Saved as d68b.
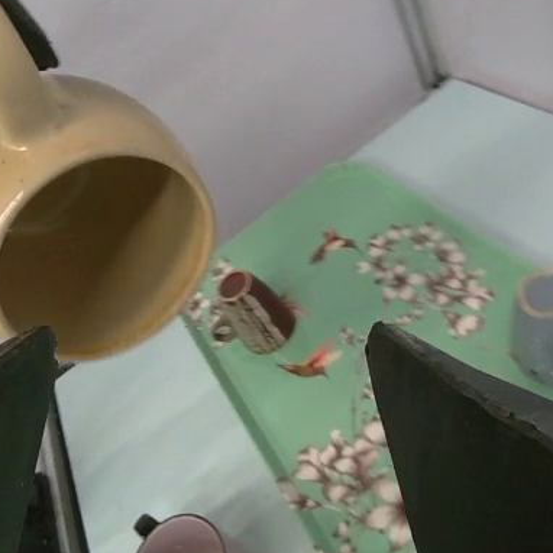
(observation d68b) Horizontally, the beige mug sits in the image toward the left.
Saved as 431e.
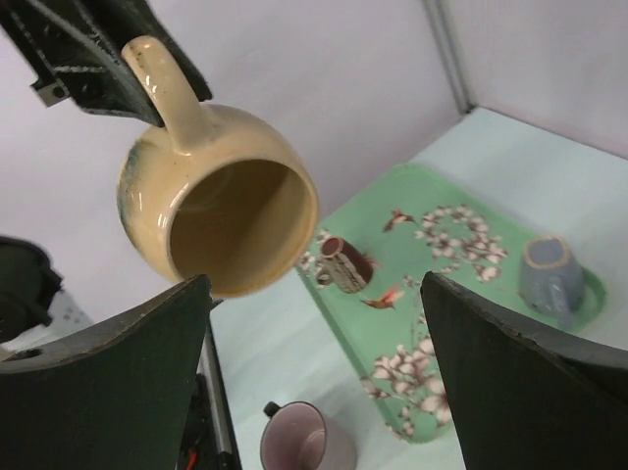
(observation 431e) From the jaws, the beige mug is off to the left as seen in the photo.
